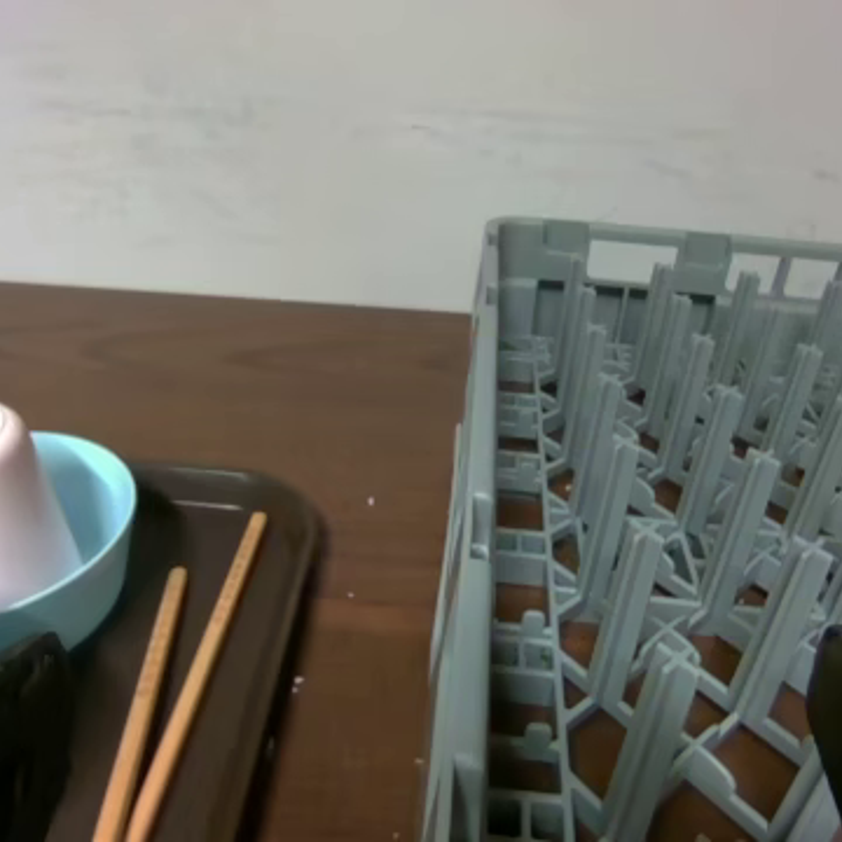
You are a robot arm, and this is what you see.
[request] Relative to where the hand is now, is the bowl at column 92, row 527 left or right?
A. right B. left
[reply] B
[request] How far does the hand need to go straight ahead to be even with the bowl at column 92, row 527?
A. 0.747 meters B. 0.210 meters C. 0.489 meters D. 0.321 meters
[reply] B
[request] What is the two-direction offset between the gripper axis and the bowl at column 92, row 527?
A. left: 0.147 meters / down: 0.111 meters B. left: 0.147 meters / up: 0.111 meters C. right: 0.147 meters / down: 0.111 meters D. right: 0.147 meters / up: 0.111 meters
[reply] A
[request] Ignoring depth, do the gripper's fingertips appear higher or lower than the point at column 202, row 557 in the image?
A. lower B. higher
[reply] A
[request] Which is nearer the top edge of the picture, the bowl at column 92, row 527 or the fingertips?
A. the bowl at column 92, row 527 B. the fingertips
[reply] A
